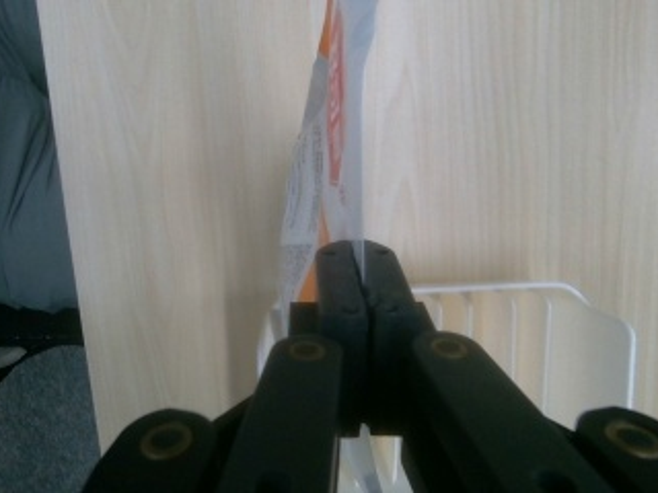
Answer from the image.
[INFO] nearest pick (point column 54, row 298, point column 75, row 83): Point column 75, row 83
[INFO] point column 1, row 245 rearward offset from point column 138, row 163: 4.9 cm
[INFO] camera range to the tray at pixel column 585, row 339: 32.4 cm
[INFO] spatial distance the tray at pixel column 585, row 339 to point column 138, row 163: 34.6 cm
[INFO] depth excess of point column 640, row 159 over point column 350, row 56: 26.1 cm
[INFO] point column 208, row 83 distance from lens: 32.1 cm
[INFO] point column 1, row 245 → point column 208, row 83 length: 23.4 cm
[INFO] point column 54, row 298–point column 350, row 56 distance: 40.2 cm
